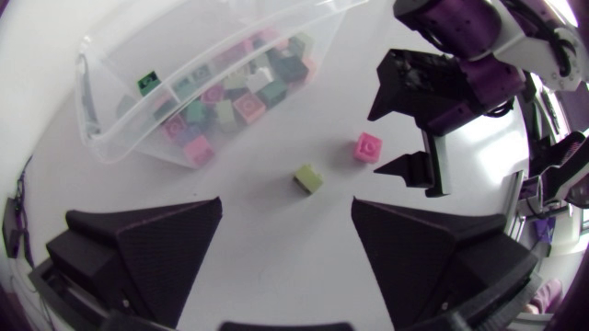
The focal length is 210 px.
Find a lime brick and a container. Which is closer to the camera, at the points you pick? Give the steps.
Lime brick: at (310, 177), depth ~ 23.5 cm
Container: at (139, 110), depth ~ 9.5 cm
Compare the depths: 9.5 < 23.5
Closer: container
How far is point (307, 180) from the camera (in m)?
0.233
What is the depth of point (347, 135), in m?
0.288
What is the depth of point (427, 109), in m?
0.140
